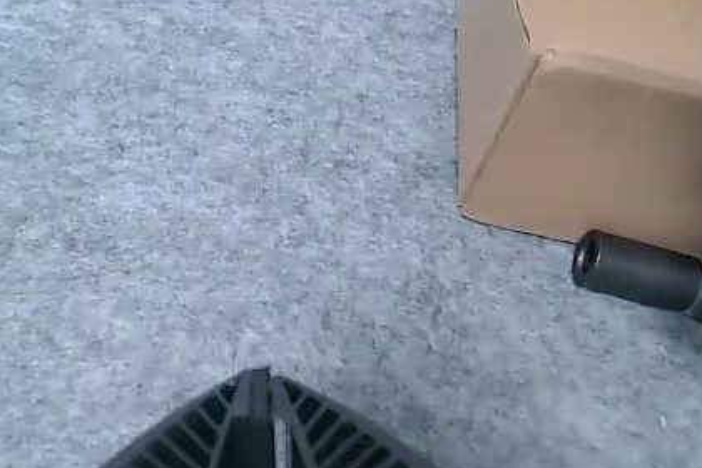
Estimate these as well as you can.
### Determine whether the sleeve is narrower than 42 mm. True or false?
true

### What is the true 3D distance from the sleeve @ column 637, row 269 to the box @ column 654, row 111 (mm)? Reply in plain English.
Estimated: 50 mm.

